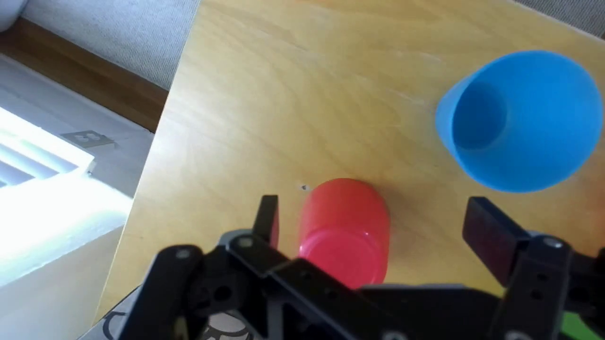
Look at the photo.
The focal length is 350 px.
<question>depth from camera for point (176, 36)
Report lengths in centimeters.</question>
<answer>108.8</answer>
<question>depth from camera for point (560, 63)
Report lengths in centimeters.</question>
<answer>17.8</answer>
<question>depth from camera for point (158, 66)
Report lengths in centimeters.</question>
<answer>112.2</answer>
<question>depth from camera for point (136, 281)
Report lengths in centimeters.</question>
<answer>34.1</answer>
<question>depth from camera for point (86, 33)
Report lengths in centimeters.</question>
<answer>113.3</answer>
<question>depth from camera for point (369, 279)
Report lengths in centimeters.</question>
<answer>21.1</answer>
